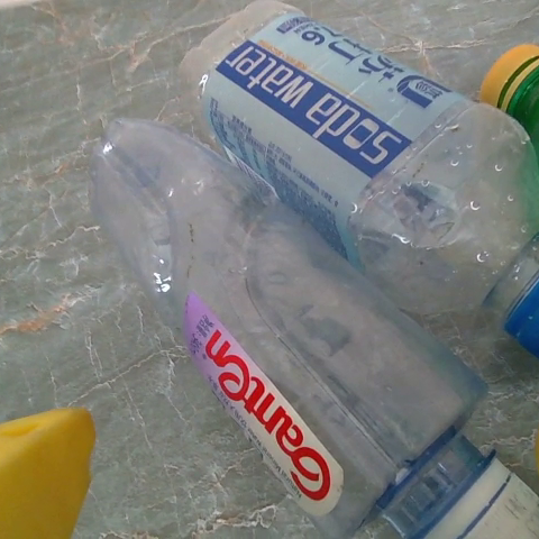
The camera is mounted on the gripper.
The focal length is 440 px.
The white cap @ column 499, row 508 is the goal; which way does the yellow cap @ column 517, row 64 move relative to the camera: farther or closer?
A. farther
B. closer
Answer: B. closer
Looking at this wrist camera image, in which direction, left or right, would the yellow cap @ column 517, row 64 have to be shifted to sit in line with the gripper?
A. right
B. left
Answer: B. left
Using the yellow cap @ column 517, row 64 as the origin, is the white cap @ column 499, row 508 up or down along the image's vertical axis?
A. down
B. up
Answer: A. down
Looking at this photo, which direction (right or left) should the gripper shift to line up with the white cap @ column 499, row 508?
A. left
B. right
Answer: B. right
